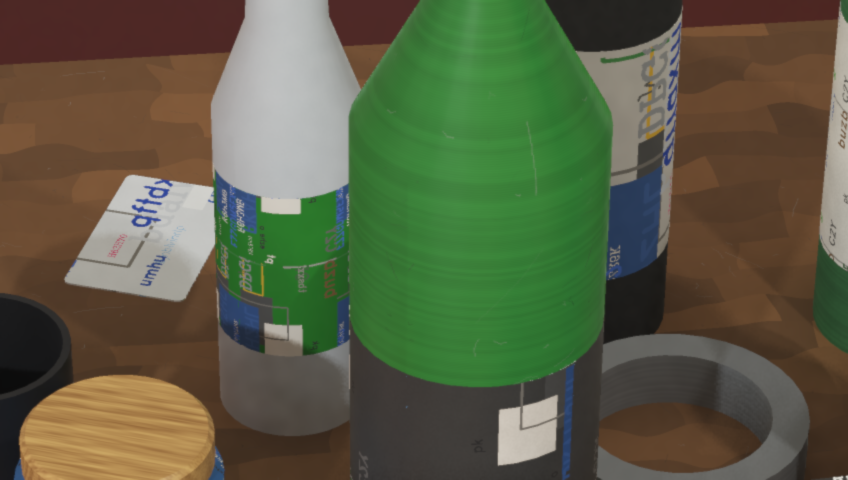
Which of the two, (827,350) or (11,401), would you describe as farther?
(827,350)

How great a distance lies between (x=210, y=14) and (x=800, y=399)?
1597 millimetres

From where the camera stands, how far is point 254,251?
1312 mm

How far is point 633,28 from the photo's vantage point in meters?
1.316

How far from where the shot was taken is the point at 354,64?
159.2cm

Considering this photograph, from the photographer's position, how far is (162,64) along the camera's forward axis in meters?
1.591

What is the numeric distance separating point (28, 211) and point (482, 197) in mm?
445

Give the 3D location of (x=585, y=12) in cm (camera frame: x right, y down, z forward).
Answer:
(6.2, -8.8, 130.7)

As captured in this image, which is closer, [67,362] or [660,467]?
[67,362]

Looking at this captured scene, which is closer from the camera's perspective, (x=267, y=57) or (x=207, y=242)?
(x=267, y=57)

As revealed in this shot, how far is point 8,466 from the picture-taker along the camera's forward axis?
4.136ft

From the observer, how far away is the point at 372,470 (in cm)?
117.6

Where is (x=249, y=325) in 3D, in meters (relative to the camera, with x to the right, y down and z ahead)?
(-0.069, 0.034, 1.334)

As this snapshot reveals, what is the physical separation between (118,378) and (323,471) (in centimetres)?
15.6

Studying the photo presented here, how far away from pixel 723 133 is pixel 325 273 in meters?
0.294

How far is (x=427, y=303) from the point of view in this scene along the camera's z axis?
111.7cm

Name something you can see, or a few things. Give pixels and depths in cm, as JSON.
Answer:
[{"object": "card", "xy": [149, 240], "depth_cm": 147.1}]

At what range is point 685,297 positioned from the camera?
4.726ft
